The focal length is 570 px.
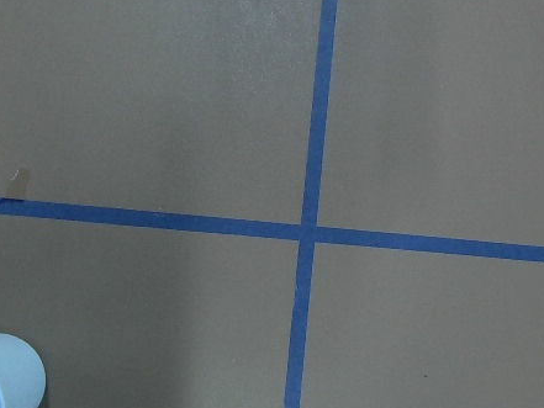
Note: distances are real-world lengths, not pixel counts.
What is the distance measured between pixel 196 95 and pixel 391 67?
12.5 centimetres

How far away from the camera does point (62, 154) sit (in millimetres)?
356

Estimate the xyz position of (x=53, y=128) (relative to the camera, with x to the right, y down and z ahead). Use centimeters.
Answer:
(-13.4, -4.6, 35.7)

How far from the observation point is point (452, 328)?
356 millimetres

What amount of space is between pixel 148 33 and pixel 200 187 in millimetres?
101

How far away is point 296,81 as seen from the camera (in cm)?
36.5

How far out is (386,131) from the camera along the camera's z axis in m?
0.36

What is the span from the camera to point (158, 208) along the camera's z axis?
0.35 meters

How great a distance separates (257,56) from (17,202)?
0.567 ft

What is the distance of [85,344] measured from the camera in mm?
346

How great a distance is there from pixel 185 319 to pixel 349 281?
0.344 feet

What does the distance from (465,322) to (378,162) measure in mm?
117

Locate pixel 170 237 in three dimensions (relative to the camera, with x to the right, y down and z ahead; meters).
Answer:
(-0.062, 0.021, 0.354)

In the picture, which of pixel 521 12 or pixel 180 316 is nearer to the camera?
pixel 180 316

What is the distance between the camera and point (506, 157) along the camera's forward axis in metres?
0.37

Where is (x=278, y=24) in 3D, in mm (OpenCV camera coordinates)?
(4, -114, 368)

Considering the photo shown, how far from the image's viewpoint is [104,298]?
0.35 metres

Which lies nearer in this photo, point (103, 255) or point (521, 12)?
point (103, 255)

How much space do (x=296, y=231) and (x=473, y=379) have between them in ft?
0.48

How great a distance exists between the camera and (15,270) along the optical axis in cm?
34.8
